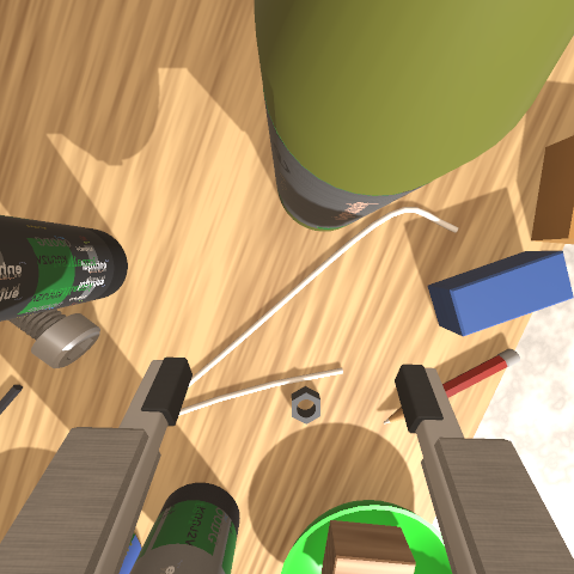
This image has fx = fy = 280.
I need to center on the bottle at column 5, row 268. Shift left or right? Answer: left
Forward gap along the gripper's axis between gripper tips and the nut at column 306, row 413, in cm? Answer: 2.6
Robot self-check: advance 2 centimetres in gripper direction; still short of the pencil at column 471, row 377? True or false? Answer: true
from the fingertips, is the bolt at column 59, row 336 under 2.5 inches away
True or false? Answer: false
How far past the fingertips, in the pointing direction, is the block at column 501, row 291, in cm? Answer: 5.9
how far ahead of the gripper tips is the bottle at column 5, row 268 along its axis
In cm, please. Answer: 1.4
